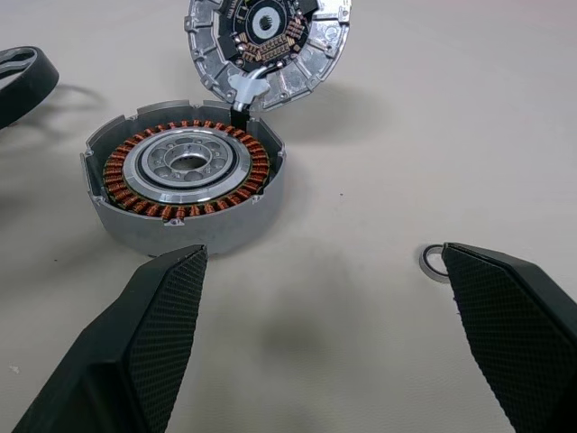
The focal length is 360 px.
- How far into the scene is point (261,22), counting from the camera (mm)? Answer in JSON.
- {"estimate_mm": 187}
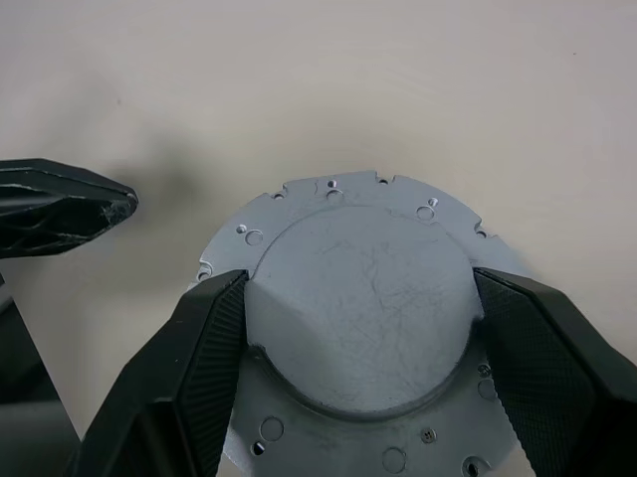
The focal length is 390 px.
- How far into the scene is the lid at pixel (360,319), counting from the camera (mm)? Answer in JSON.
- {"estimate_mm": 89}
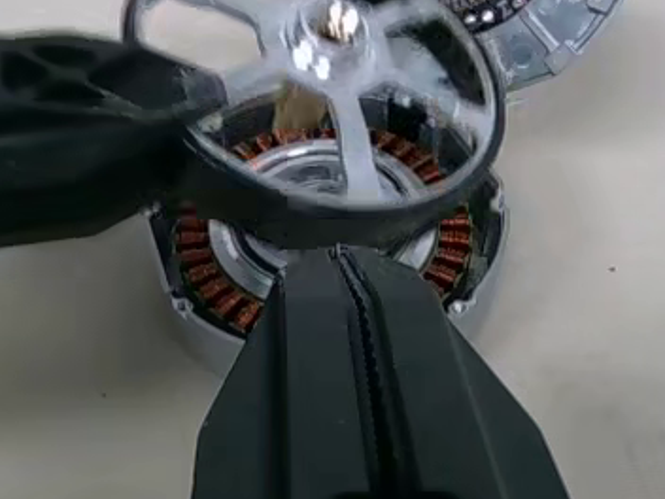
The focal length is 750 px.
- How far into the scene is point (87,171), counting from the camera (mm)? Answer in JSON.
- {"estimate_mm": 114}
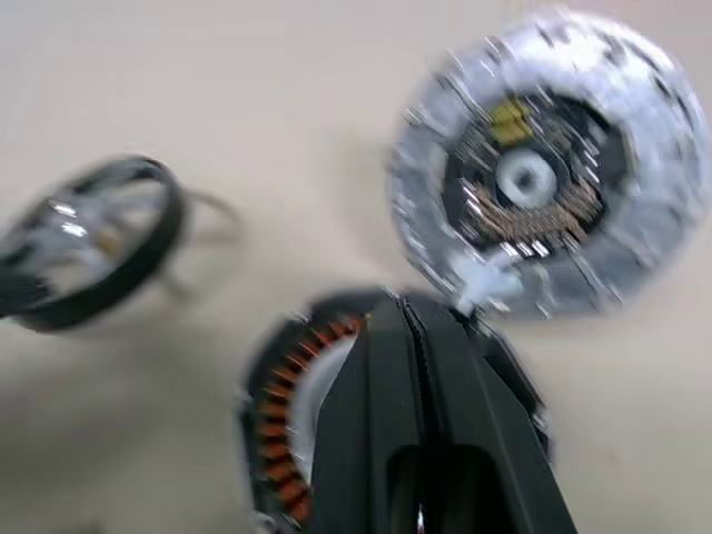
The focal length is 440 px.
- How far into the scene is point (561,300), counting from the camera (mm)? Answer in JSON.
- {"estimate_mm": 137}
